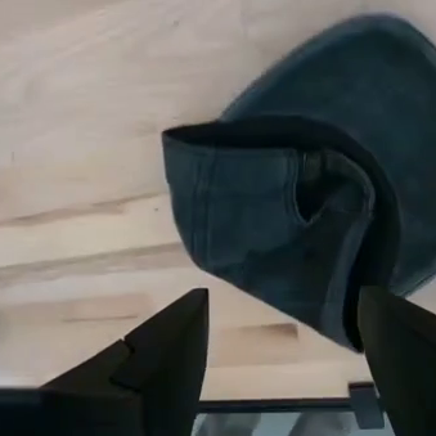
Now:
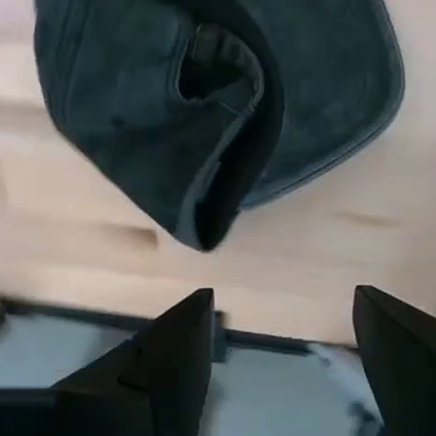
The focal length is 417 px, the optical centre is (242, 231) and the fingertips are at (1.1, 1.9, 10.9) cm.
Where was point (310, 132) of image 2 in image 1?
[432, 221]
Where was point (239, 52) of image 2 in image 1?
[342, 163]
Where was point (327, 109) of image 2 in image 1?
out of view
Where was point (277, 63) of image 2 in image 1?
[380, 166]
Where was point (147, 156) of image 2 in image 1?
[278, 269]
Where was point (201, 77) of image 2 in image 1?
[313, 193]
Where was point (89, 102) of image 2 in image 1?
[225, 245]
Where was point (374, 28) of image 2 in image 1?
out of view
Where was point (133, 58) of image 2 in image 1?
[253, 199]
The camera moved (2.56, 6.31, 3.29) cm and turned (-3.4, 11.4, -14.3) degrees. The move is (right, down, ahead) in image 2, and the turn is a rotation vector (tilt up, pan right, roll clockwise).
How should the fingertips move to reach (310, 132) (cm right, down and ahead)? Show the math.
Match in image 1: (432, 221)
Lens distortion: small
Corrected for the turn = (432, 221) rotated by (3.4, -11.4, 14.3) degrees = (340, 232)
Disparity in y = 232 - 132 = 100 px
Pixels from centre = 232 - 231 = 1 px
Depth = (focal length * move down - pixels from centre * move ahead) / disparity = (417 * 6.31 - 1 * 3.29) / 100 = (2631.27 - 3.29) / 100 = 2627.98 / 100 = 26.3 cm
Right of the camera = (x - centre x) * depth / focal length = (310 - 242) * 26.3 / 417 = 4.3 cm
Down from the camera = (y - centre y) * depth / focal length = (132 - 231) * 26.3 / 417 = -6.2 cm
Offset = (right, down, depth) - fingertips = (4.3, -6.2, 26.3) - (1.1, 1.9, 10.9) = (3.2, -8.1, 15.4) cm
Would closing now pinch that exact spot? no
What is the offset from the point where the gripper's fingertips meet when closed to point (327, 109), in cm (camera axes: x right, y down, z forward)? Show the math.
Match in image 1: out of view, so can't triangulate
Estimated depth ≈ 25.8 cm
Right of the camera = (x - centre x) * depth / focal length = (327 - 242) * 25.8 / 417 = 5.3 cm
Down from the camera = (y - centre y) * depth / focal length = (109 - 231) * 25.8 / 417 = -7.5 cm
Offset = (right, down, depth) - fingertips = (5.3, -7.5, 25.8) - (1.1, 1.9, 10.9) = (4.2, -9.4, 14.9) cm
Would closing now pinch that exact spot? no
